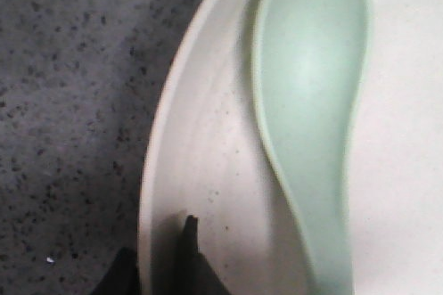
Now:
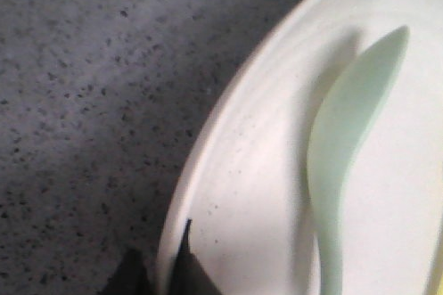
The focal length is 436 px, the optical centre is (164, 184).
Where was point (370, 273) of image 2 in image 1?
out of view
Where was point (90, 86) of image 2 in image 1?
[81, 13]
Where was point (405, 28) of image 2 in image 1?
out of view
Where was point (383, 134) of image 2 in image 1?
out of view
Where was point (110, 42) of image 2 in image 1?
out of view
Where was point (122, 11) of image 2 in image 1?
out of view
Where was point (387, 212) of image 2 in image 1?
out of view
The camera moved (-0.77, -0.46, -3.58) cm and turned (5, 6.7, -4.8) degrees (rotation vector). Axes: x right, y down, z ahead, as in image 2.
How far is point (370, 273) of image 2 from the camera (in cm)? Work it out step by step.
Same point in image 1: out of view, so can't triangulate
Depth by eye ≈ 18.9 cm
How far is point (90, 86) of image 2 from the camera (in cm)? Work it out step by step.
Same point in image 1: (81, 13)
Lens distortion: small
With the camera's turn undone = (81, 13) rotated by (-5, -6.7, 4.8) degrees = (43, 43)
Disparity in x = 43 - 90 = -47 px
Pixels from centre = 43 - 164 = -121 px
Depth = (focal length * move right - pixels from centre * move ahead) / disparity = (436 * (-0.77) - (-121) * (-3.58)) / (-47) = (-335.72 - 433.18) / (-47) = -768.9 / (-47) = 16.4 cm
